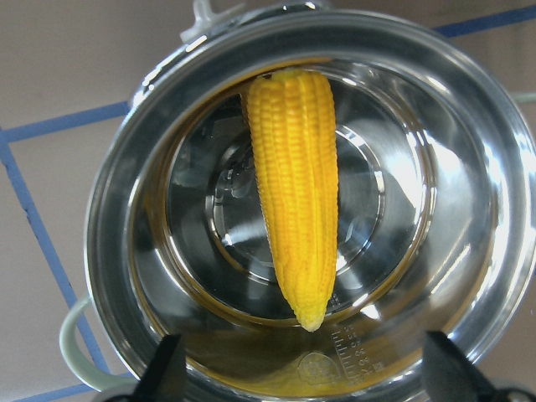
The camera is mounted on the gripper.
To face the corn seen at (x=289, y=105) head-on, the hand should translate 0.2 centimeters left and 10.5 centimeters up.
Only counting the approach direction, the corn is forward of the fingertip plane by 6.3 centimeters.
